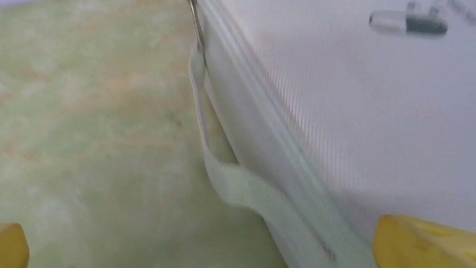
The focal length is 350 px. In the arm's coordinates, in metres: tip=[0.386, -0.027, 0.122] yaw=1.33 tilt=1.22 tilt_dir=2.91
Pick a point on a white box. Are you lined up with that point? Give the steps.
White box: at (350, 64)
Where the gripper would land if lowered vertically: below the image
Offset right in the image ≈ 0.076 m
Offset up in the image ≈ 0.093 m
Image right, in the arm's axes = (cos(yaw), sin(yaw)) = (cos(1.33), sin(1.33)) = (0.238, 0.971)
Image up, in the arm's axes = (-sin(yaw), cos(yaw)) = (-0.971, 0.238)
Move = offset right · image right + offset up · image up = 0.076 · (0.238, 0.971) + 0.093 · (-0.971, 0.238) = (-0.072, 0.096) m
Goal = tip + move = (0.386, -0.027) + (-0.072, 0.096) = (0.314, 0.069) m
Length of the move = √((-0.072)² + 0.096²) = 0.120 m
Lined up (within 0.02 m)? 0.120 ≥ 0.02, so no
